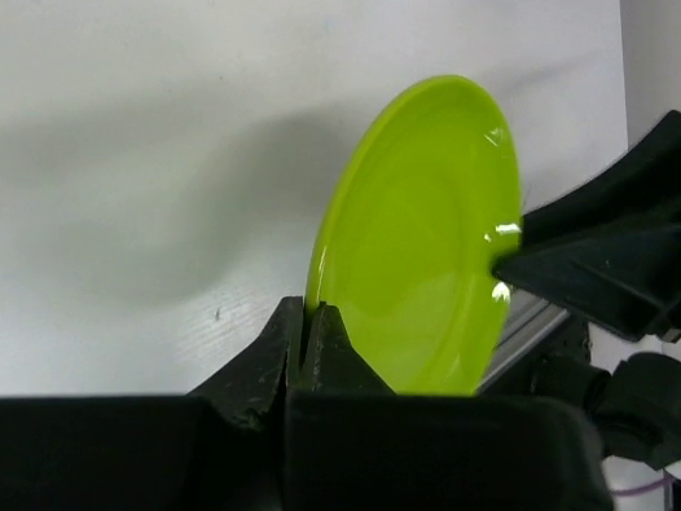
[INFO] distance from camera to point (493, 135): 0.218 m
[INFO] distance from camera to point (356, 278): 0.188 m
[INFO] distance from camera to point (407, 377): 0.221 m
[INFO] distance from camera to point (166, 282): 0.277 m
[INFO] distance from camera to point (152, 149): 0.264 m
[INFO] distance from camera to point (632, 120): 0.608 m
